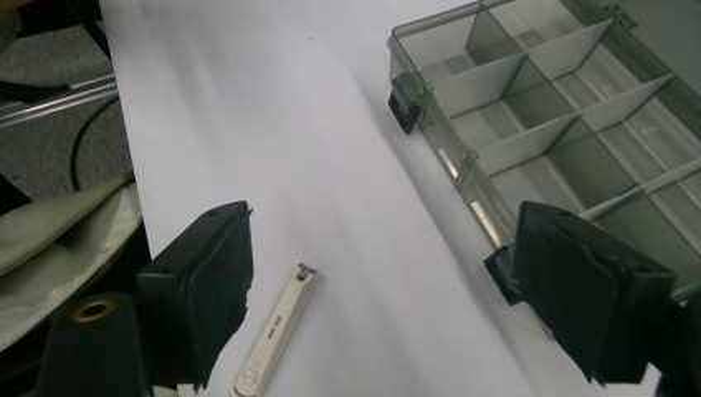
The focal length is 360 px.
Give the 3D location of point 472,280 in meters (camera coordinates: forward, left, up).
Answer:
(0.195, -0.066, -0.045)

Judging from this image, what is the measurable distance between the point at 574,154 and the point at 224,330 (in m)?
0.206

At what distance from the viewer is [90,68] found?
109.8 cm

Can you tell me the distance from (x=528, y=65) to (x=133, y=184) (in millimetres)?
334

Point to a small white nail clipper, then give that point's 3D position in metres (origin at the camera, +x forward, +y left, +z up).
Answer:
(275, 331), at (0.174, 0.036, -0.065)

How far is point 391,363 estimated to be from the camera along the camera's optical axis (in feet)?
0.586

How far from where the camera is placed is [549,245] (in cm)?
7.5

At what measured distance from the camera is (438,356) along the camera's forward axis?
7.06 inches

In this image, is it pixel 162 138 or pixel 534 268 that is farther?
pixel 162 138

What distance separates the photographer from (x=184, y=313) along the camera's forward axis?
0.063 metres

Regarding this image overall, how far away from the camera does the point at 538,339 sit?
18.2cm

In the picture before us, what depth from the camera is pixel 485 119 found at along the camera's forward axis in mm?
238

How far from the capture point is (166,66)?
0.865 ft

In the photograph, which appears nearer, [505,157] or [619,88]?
[505,157]

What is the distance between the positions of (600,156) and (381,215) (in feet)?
0.393

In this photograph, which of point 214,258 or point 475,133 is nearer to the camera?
point 214,258

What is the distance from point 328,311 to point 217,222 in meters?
0.120

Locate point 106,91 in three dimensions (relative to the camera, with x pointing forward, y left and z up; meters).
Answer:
(1.056, 0.720, 0.315)
